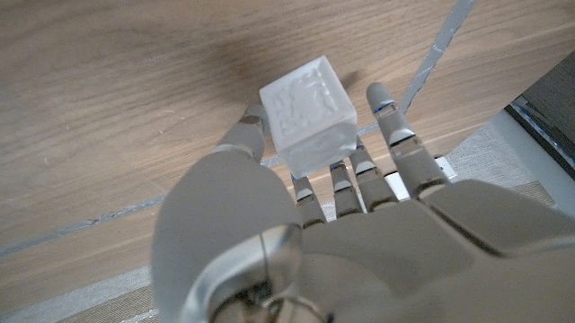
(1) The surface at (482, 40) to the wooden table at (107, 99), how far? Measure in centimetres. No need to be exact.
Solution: 29
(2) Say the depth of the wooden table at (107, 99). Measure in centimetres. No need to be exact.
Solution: 12
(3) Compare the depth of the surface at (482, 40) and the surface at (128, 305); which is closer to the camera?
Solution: surface at (482, 40)
